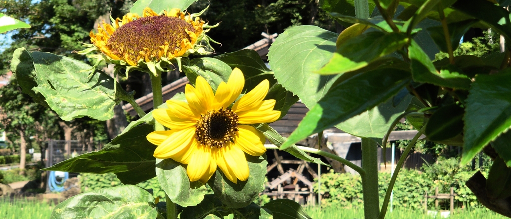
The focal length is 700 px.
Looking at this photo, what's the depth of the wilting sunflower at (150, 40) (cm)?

The camera is 82.2 cm from the wilting sunflower at (150, 40).

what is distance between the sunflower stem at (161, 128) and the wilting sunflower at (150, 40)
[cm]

roughly 10.4 cm

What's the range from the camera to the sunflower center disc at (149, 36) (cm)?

Estimated at 82.1 cm.

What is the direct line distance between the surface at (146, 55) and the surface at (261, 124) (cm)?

Just about 15.7 cm.

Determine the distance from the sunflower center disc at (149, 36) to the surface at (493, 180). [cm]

41.4 cm or so.

